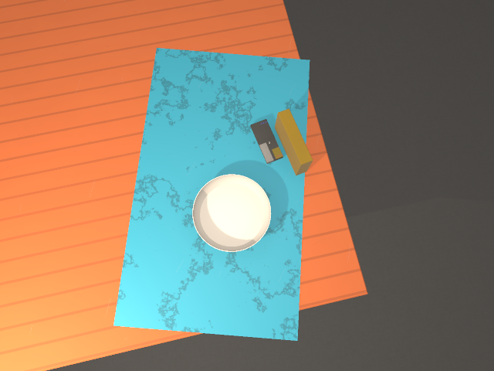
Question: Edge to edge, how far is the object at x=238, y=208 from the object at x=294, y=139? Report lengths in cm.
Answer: 8 centimeters

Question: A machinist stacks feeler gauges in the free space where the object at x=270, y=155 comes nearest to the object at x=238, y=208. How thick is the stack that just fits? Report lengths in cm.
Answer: 5 centimeters

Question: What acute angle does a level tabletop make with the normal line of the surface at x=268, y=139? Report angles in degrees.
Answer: 90 degrees

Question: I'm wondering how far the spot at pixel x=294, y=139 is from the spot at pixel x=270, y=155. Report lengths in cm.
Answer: 7 centimeters

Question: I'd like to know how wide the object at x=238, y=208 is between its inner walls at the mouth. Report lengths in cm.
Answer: 15 centimeters

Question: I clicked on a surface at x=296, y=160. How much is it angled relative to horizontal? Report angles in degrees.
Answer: 88 degrees

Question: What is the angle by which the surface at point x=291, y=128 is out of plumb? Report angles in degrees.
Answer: 89 degrees

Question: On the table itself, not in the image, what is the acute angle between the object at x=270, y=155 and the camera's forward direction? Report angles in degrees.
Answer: 26 degrees

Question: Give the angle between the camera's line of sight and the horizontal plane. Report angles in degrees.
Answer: 75 degrees

